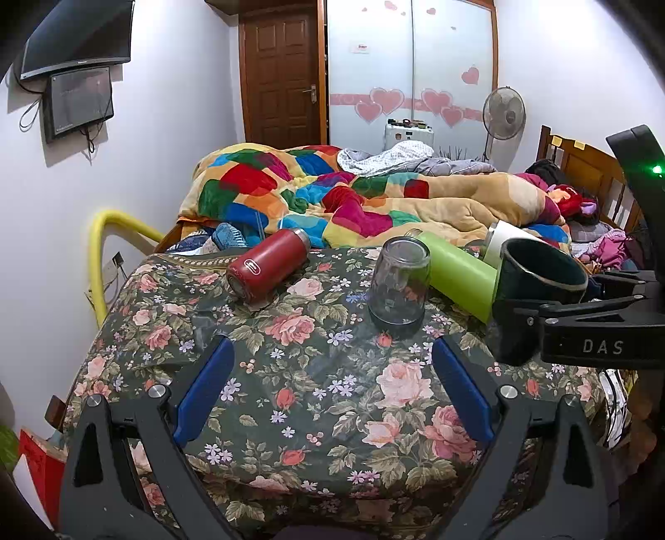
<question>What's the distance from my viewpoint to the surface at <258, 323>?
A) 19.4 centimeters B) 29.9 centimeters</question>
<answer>B)</answer>
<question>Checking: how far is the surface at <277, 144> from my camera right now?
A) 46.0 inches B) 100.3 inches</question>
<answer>B)</answer>
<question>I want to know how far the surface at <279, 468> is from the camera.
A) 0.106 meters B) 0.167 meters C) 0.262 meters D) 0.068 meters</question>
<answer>B)</answer>
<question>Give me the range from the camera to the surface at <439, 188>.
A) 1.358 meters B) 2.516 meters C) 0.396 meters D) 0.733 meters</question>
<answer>D)</answer>
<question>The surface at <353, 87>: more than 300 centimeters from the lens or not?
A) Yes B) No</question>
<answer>B)</answer>
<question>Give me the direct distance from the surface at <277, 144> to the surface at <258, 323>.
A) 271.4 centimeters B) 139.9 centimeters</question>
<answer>A)</answer>
